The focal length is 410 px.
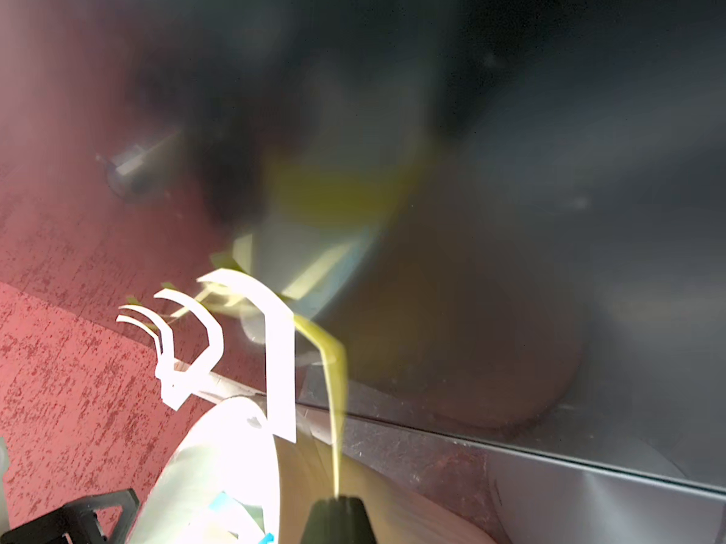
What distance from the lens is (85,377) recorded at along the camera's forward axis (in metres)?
0.665

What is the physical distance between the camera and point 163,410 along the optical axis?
2.407 ft

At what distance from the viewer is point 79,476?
0.639m

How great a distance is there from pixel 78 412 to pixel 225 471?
427mm

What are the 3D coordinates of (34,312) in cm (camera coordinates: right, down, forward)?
(-54.3, 6.3, 63.5)

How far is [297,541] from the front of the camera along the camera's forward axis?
0.706 ft

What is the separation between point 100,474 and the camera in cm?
65.7

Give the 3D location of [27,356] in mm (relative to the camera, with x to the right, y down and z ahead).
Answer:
(-546, 129, 620)

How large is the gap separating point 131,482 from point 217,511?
1.320ft

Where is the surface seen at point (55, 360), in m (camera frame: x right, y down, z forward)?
(-0.515, 0.138, 0.642)

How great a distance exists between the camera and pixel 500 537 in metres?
0.422

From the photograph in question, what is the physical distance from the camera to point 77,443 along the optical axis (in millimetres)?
644

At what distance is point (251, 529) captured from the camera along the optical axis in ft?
1.315

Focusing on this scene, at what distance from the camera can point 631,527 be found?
1.125 feet
